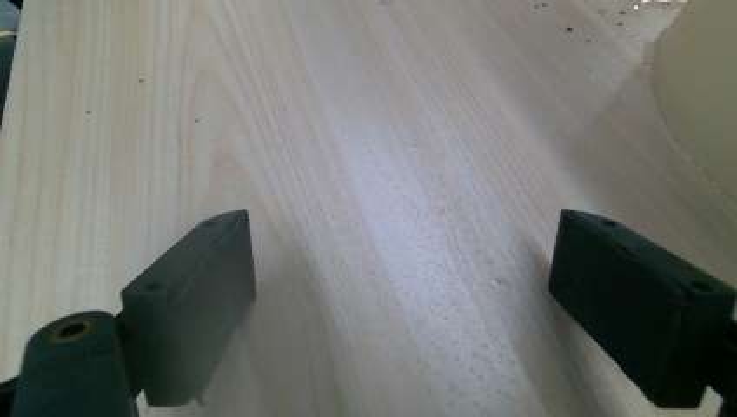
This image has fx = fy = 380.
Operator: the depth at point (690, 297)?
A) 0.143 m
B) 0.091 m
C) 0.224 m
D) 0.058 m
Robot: D
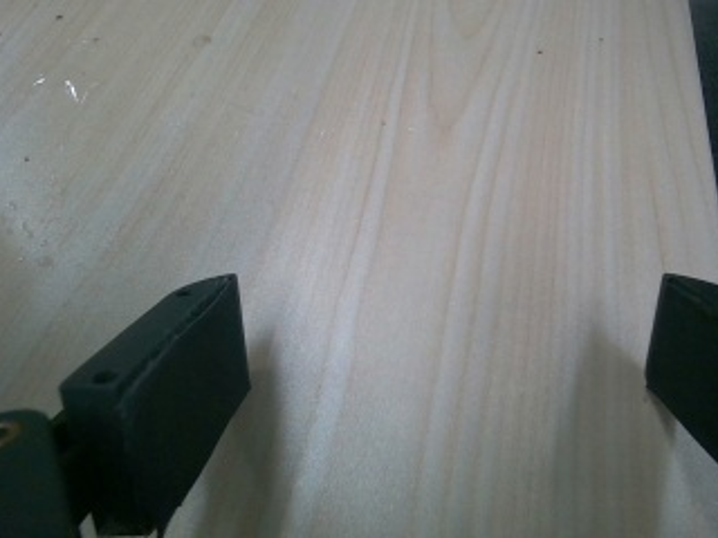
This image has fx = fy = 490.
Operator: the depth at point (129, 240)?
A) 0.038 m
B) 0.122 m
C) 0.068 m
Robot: B
